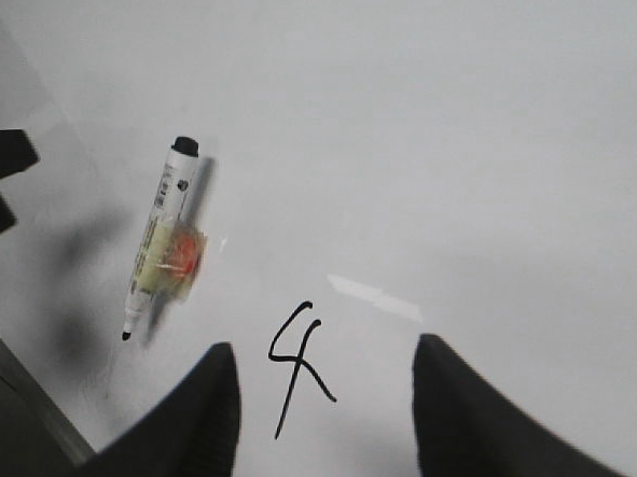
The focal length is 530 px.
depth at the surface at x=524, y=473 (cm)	7
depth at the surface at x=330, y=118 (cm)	26
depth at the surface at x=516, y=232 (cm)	19
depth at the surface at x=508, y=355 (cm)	19
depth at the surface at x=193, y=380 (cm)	9
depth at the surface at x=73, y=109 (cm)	47
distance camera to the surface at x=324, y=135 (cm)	26
